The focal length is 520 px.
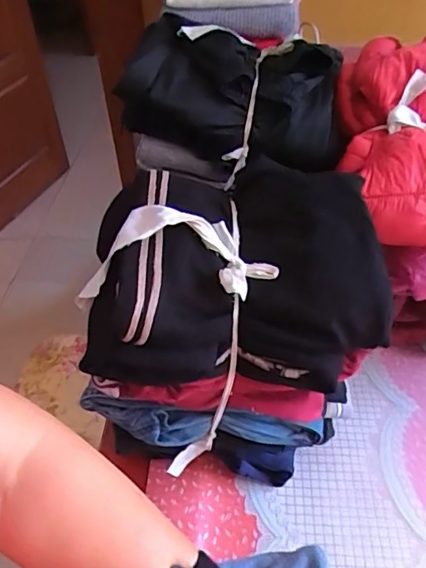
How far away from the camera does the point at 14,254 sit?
2245 mm

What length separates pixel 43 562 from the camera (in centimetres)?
31.0

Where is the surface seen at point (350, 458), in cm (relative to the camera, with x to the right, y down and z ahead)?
(17.0, 21.5, 65.1)

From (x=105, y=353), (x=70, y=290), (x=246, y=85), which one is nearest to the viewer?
(x=105, y=353)

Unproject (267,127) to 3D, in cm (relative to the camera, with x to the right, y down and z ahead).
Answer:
(6.8, -19.5, 64.1)

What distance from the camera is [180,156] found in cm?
67.3

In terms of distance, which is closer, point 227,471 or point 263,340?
point 263,340

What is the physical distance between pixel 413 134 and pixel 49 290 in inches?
72.35

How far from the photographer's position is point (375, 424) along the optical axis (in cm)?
68.1

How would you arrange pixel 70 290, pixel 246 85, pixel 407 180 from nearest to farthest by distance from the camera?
pixel 407 180
pixel 246 85
pixel 70 290

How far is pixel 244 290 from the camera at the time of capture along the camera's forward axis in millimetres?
437

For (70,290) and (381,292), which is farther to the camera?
(70,290)

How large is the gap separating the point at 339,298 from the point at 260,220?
0.11 meters

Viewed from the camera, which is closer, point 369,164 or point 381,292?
point 381,292

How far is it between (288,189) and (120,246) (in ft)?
0.60

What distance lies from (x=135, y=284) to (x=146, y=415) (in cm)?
16.8

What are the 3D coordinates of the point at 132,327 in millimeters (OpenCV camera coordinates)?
(-62, 34, 405)

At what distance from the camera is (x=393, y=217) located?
0.57 meters

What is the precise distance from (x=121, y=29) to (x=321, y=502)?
3.660 feet

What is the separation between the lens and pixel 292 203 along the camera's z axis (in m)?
0.49

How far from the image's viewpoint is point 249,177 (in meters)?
0.55

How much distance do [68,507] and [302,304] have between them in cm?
24.8

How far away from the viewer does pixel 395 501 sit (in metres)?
0.61
